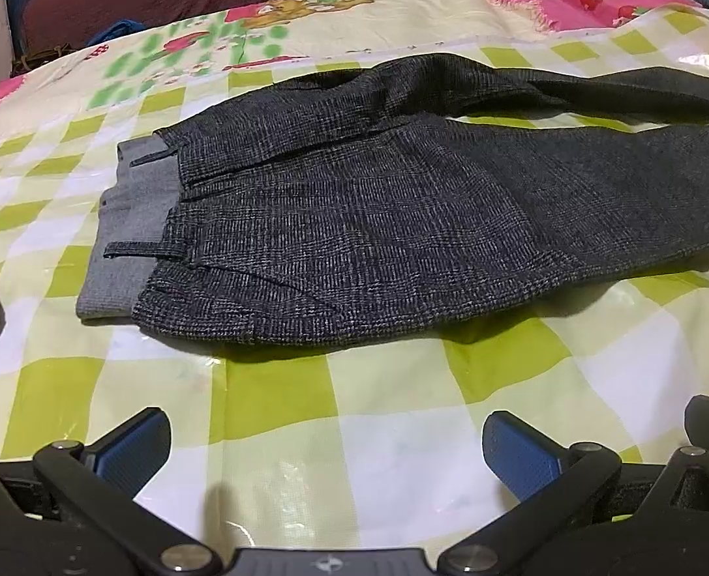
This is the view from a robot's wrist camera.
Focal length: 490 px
* **closer to camera (the surface at (375, 30) vs the surface at (53, 554)):** The surface at (53, 554)
* **distance camera to the surface at (23, 394):** 219mm
* **the surface at (665, 70) depth from viewpoint:** 487mm
* **foreground pick, the surface at (447, 43) vs the surface at (592, 347):** The surface at (592, 347)
* **the surface at (466, 328) depth estimate:** 251mm
* **the surface at (592, 347) / the surface at (53, 554) distance:** 241mm
